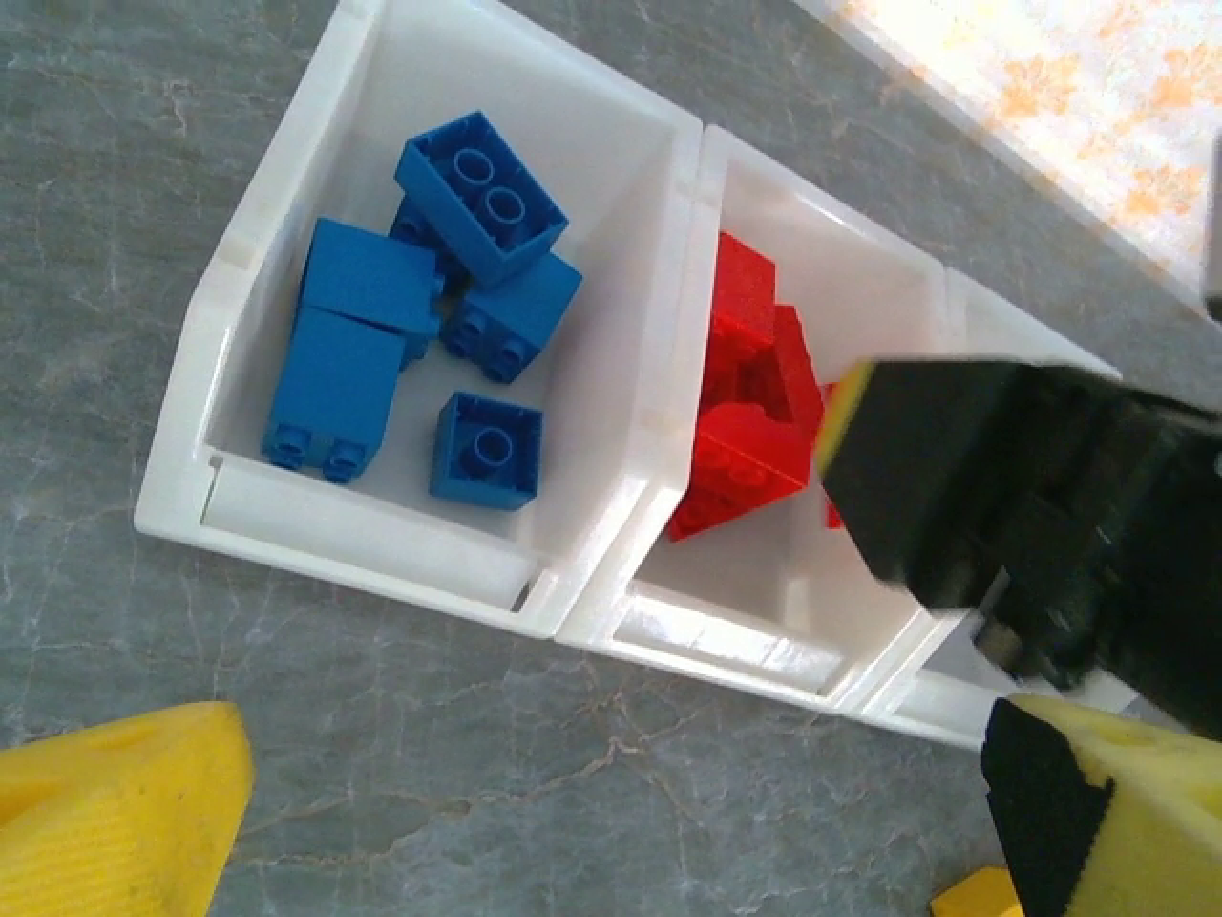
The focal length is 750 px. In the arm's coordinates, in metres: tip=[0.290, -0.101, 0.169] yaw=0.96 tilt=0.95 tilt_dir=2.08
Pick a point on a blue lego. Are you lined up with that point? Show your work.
Blue lego: pixel (489, 440)
Going straight down, the gripper lands at: (345, 747)
Error right in the image ≈ 0.033 m
Error up in the image ≈ 0.098 m
Image right, in the arm's axes = (cos(yaw), sin(yaw)) = (cos(0.96), sin(0.96)) = (0.574, 0.819)
Image up, in the arm's axes = (-sin(yaw), cos(yaw)) = (-0.819, 0.574)
Move = error right × image right + error up × image up = 0.033 × (0.574, 0.819) + 0.098 × (-0.819, 0.574) = (-0.061, 0.083) m
Goal = tip + move = (0.290, -0.101) + (-0.061, 0.083) = (0.229, -0.018) m
Distance to move = √((-0.061)² + 0.083²) = 0.103 m
Lined up (within 0.02 m)? 0.103 ≥ 0.02, so no
